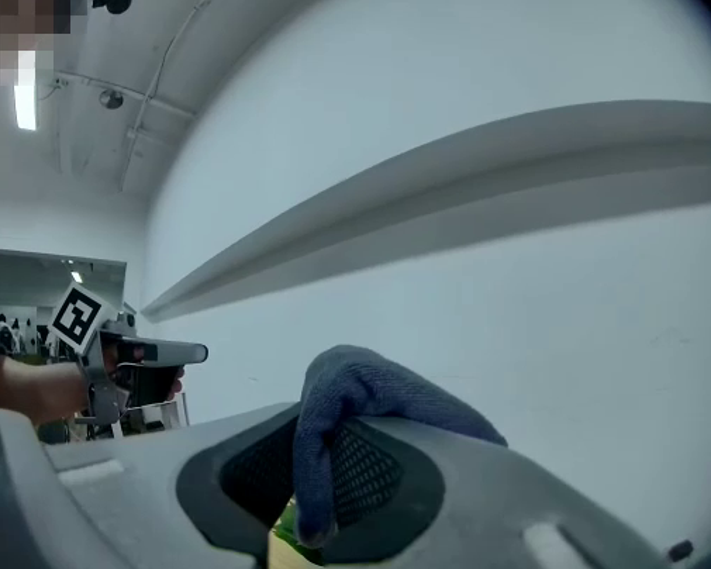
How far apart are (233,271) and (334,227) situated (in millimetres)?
586

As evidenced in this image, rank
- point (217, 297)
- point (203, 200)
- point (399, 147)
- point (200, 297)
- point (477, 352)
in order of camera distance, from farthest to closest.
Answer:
1. point (200, 297)
2. point (217, 297)
3. point (203, 200)
4. point (477, 352)
5. point (399, 147)

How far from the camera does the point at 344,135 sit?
432mm

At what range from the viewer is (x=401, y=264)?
1.701ft

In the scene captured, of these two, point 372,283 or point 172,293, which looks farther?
point 172,293

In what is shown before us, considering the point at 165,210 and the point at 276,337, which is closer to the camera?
the point at 276,337

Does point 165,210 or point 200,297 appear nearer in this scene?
point 200,297

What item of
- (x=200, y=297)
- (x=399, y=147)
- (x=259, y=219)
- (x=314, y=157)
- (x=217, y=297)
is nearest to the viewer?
(x=399, y=147)

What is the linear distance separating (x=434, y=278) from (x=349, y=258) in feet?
0.759

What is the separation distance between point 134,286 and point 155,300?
1195mm

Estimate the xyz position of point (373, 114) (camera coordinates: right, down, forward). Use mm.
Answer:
(50, -364, 400)

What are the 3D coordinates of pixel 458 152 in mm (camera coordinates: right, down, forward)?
(203, -252, 368)

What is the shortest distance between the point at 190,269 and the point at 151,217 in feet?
5.788

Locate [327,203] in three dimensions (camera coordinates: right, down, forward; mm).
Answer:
(-65, -198, 502)

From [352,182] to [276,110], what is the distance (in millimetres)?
487

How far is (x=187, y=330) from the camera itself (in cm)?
118.9

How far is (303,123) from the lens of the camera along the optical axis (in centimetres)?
50.9

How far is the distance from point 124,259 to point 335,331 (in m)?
2.938

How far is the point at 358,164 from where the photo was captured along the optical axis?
1.332 ft

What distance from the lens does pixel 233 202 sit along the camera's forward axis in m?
0.650

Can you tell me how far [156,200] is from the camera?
156.7cm

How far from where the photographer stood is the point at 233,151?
0.715 metres

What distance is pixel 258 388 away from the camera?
2.457ft
